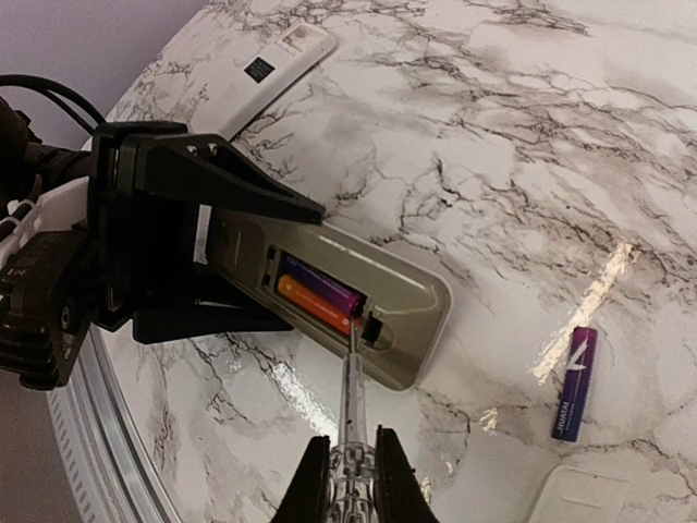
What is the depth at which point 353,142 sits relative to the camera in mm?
215

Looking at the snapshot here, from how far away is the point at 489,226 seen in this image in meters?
0.160

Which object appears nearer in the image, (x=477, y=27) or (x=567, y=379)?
(x=567, y=379)

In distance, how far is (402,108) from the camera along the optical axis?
8.17 inches

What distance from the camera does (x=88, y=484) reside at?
0.719 feet

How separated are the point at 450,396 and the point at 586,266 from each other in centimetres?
7.8

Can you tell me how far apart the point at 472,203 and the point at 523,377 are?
82 millimetres

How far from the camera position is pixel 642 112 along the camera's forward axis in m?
0.138

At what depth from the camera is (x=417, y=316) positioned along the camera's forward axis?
0.424ft

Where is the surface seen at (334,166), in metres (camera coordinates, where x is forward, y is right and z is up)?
(0.214, -0.003, 0.054)

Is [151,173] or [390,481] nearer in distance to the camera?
[390,481]

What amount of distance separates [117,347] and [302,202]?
20.7 centimetres

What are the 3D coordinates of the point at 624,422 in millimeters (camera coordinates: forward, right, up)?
(105, 108, -62)

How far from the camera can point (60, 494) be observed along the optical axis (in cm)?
23.3

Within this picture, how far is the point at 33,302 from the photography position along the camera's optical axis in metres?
0.075

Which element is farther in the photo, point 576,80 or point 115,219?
point 576,80

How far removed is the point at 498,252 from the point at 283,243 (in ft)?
0.304

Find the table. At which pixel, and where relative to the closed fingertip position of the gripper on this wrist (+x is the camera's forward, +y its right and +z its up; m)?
(523, 163), offset (0.067, 0.085, 0.096)
